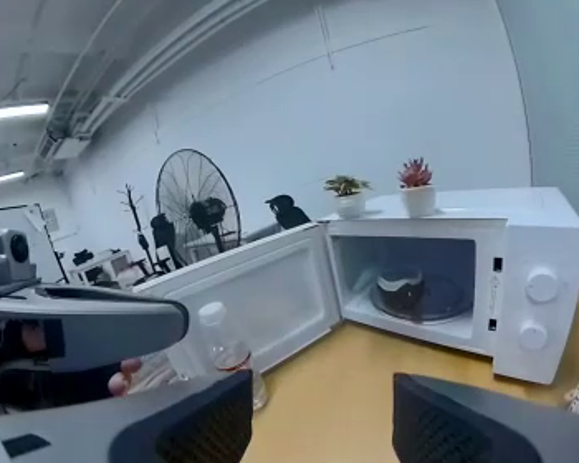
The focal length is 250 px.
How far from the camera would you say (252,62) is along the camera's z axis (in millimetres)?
2342

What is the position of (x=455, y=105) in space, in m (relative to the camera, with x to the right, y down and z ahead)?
(1.203, -0.973, 1.517)

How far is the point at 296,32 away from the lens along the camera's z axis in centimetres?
205.8

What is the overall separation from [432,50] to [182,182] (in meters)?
2.054

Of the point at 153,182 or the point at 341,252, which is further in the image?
the point at 153,182

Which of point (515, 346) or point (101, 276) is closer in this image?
point (515, 346)

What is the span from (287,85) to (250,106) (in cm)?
45.3

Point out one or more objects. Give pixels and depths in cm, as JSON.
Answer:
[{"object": "cup", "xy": [404, 296], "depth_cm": 43.4}]

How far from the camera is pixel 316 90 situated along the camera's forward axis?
6.893 feet

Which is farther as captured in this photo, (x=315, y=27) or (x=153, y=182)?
(x=153, y=182)

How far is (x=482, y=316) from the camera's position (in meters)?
0.303

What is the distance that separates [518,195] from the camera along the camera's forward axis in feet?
1.116

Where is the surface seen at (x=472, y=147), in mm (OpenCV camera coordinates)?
(1326, -647, 1517)

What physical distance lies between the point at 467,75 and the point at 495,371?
6.688 ft

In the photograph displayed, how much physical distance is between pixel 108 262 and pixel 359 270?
443.0 centimetres

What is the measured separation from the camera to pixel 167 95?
9.764 feet

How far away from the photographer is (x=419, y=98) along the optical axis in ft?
5.459

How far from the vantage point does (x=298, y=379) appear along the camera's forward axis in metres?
0.422
